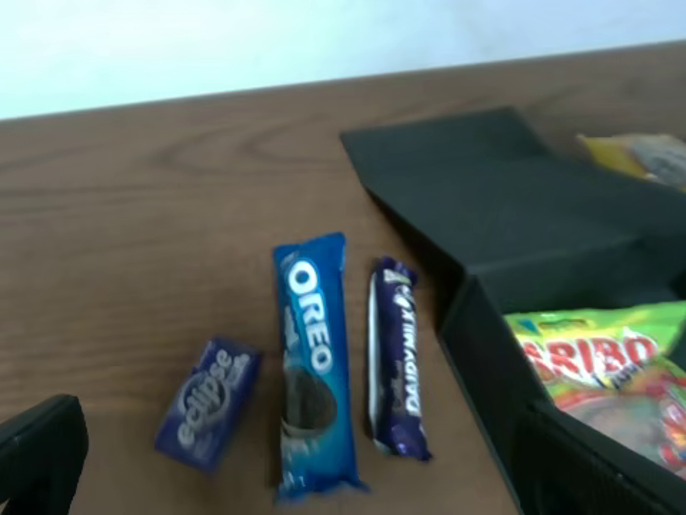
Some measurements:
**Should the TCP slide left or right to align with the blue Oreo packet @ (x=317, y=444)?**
With respect to the fingers, the blue Oreo packet @ (x=317, y=444) is located on the right.

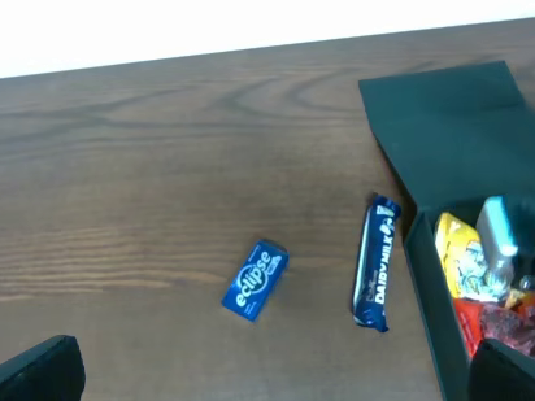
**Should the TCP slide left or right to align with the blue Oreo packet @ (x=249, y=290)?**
With respect to the fingers, the blue Oreo packet @ (x=249, y=290) is located on the left.

